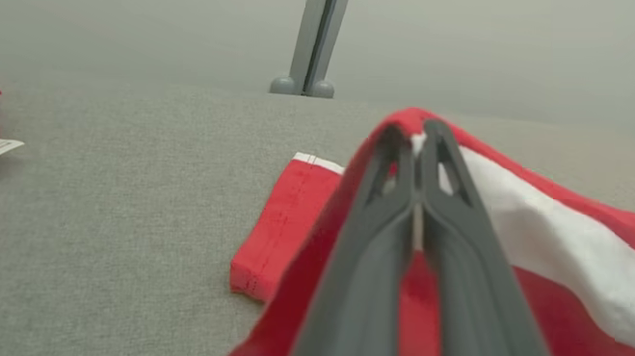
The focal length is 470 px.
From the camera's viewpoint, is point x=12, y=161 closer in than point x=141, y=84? Yes
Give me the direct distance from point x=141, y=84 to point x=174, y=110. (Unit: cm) 5.5 centimetres
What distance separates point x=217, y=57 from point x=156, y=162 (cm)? 42.3 centimetres
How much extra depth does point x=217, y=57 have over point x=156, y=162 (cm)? 38.3 centimetres
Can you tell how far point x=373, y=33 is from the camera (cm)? 78.3 centimetres
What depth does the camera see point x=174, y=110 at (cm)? 45.4 centimetres
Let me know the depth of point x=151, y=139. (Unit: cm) 41.0 centimetres
